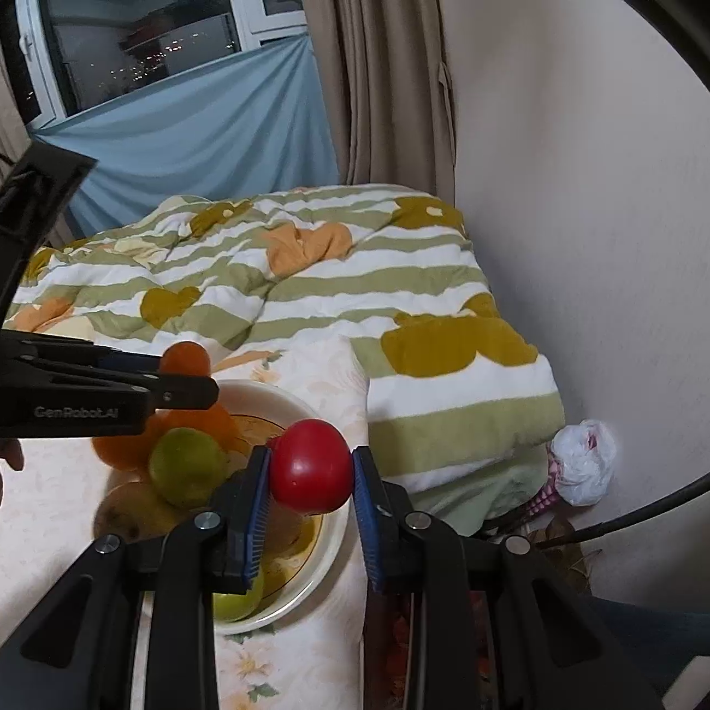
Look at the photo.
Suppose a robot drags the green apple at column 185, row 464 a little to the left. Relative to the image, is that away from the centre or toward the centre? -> Away from the centre.
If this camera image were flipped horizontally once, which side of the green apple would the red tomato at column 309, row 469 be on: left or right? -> Left.
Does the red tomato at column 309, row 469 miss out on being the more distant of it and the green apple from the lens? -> Yes.
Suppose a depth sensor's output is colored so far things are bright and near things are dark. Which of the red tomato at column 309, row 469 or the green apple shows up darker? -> The red tomato.
